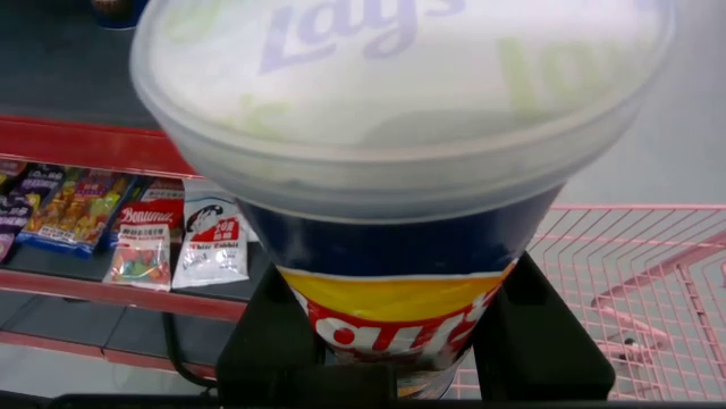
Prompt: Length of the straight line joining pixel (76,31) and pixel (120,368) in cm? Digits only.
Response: 100.0

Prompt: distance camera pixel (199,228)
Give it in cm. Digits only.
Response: 69.1

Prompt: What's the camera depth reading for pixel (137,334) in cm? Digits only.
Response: 103.8

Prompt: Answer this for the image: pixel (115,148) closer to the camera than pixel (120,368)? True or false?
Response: True

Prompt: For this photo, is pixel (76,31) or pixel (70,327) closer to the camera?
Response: pixel (76,31)

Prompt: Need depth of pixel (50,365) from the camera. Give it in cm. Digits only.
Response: 107.4

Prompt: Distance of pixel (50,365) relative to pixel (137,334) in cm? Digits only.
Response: 29.0

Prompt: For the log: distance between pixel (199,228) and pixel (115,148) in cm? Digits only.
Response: 40.5

